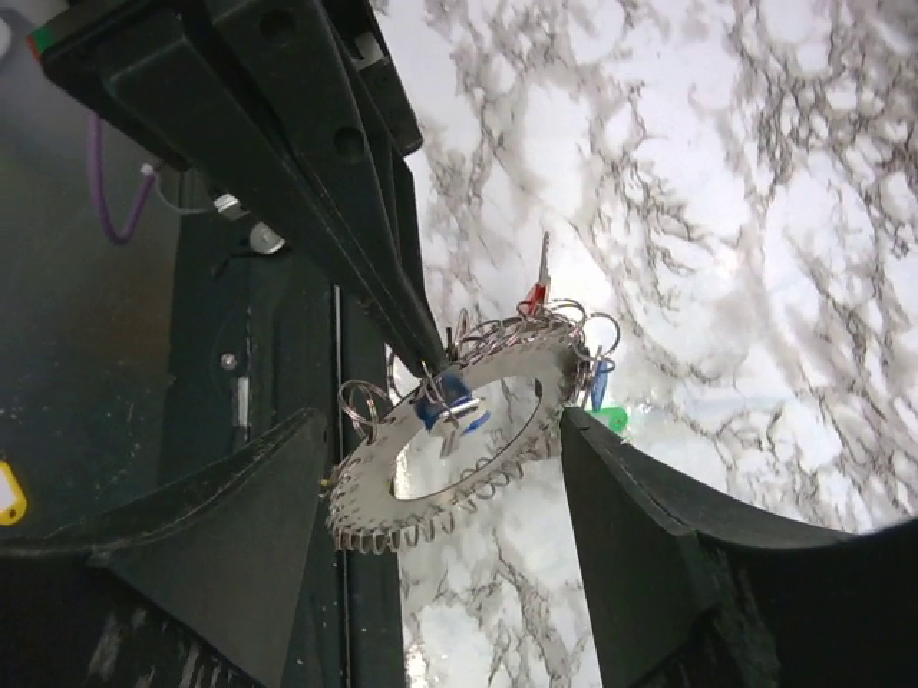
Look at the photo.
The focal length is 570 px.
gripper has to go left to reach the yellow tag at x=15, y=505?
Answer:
yes
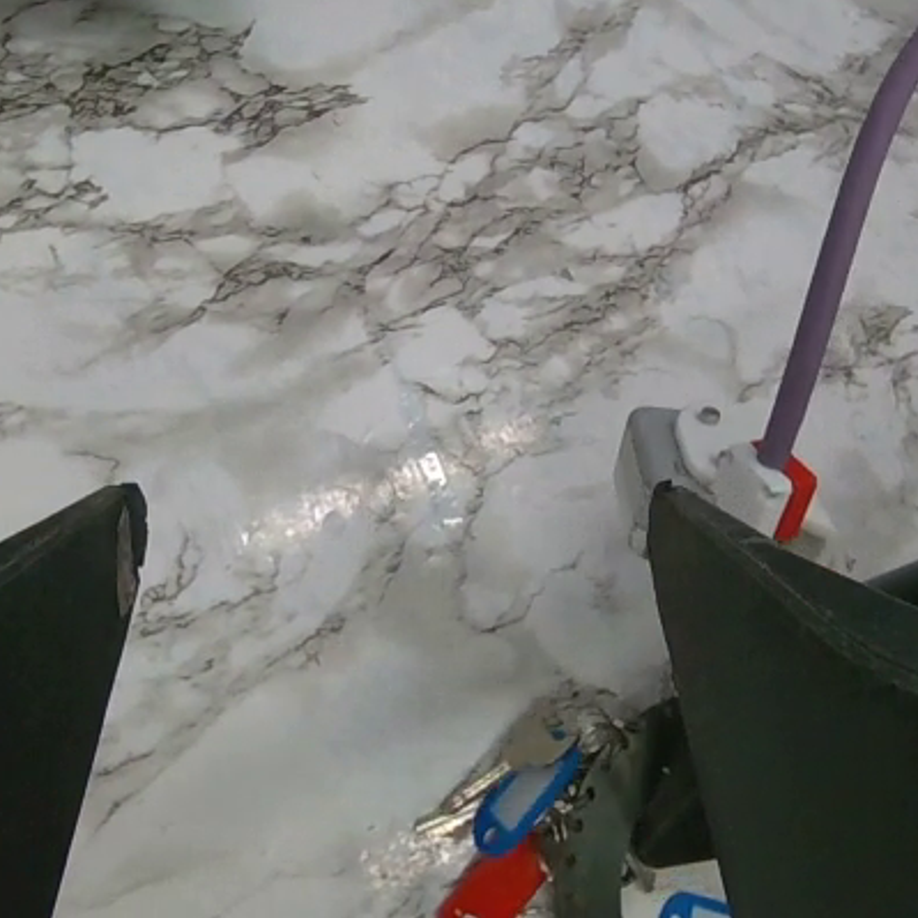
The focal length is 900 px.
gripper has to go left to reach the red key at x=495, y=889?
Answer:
no
